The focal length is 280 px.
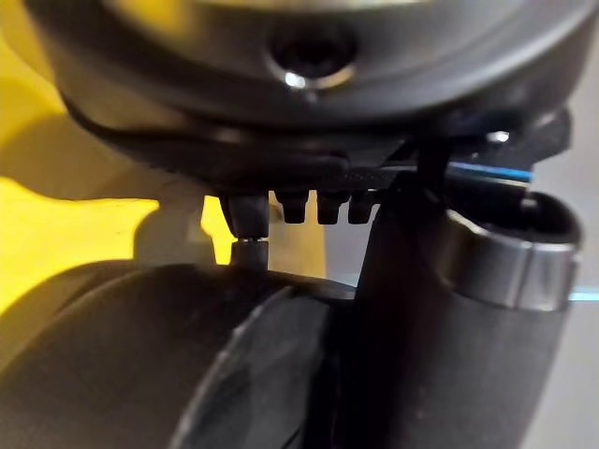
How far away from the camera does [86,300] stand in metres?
0.067

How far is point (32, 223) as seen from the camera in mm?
67

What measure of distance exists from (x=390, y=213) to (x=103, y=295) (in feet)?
0.229

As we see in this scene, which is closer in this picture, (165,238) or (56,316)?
(56,316)

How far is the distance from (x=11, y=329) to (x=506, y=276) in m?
0.105

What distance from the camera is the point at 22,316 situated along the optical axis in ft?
0.219

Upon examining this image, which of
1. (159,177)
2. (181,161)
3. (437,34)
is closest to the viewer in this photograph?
(437,34)

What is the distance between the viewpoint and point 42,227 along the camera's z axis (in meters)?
0.069

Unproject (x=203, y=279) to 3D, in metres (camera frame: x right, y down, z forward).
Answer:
(-0.027, 0.010, 0.069)

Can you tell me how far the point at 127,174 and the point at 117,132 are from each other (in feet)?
0.109

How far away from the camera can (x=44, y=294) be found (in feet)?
0.232

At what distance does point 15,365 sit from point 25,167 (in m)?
0.044

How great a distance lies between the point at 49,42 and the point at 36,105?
0.112ft

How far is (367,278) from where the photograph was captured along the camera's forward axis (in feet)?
0.220

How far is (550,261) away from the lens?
0.041 metres

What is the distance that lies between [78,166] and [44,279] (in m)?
0.030

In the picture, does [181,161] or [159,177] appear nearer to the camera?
[181,161]

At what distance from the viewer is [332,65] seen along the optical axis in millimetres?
43

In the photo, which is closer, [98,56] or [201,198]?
[98,56]

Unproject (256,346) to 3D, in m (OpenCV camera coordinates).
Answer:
(-0.012, 0.023, 0.060)

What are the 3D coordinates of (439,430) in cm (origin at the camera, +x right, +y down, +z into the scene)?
(2.4, 3.6, 5.2)

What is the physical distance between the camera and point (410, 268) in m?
0.052

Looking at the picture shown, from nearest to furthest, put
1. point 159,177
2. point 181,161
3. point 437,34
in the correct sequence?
1. point 437,34
2. point 181,161
3. point 159,177
